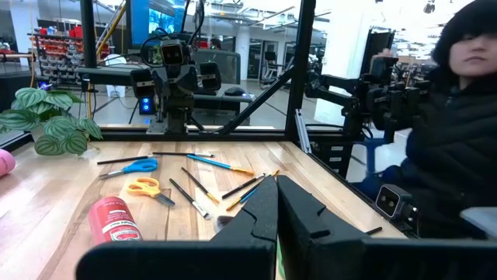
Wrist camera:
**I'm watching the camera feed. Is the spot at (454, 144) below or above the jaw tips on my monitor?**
above

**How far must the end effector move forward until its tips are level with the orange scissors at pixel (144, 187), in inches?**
approximately 12.2in

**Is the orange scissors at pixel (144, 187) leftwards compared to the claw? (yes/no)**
yes

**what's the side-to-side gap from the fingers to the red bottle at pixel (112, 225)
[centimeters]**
left by 17.0cm

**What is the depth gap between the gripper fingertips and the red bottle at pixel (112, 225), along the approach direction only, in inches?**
approximately 5.5in

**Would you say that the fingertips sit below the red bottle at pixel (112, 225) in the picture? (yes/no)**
no

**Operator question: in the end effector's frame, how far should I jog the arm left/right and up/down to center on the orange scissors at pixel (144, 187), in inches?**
left by 8.2in, down by 7.1in

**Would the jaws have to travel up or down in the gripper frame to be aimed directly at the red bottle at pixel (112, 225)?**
down

